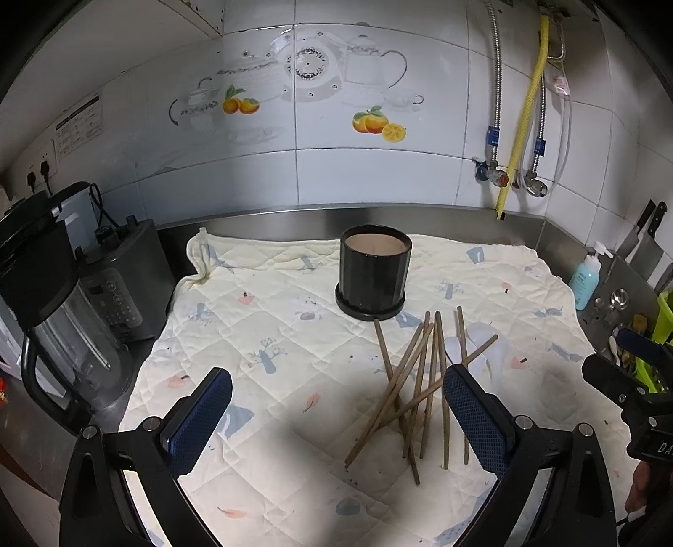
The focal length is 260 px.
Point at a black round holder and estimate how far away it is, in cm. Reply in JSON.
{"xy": [374, 257], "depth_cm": 32.4}
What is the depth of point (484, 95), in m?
0.345
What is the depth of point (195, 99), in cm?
30.4
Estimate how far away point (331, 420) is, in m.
0.260
